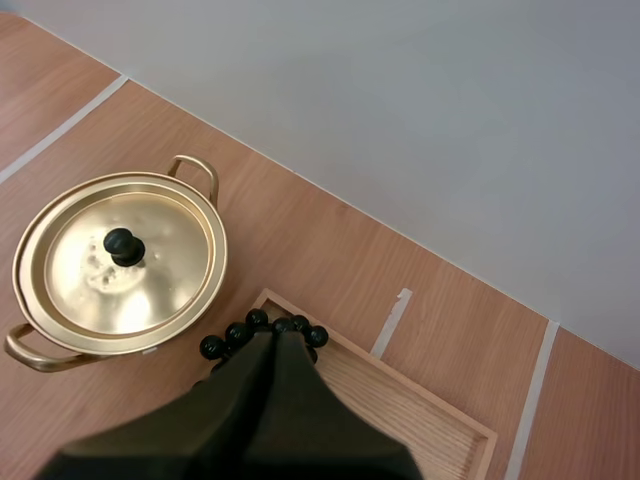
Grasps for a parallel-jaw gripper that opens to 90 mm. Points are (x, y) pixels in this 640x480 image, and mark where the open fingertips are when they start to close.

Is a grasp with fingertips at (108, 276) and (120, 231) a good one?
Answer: Yes

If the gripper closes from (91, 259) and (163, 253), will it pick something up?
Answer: Yes

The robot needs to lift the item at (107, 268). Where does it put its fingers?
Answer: [[88, 238], [170, 260]]

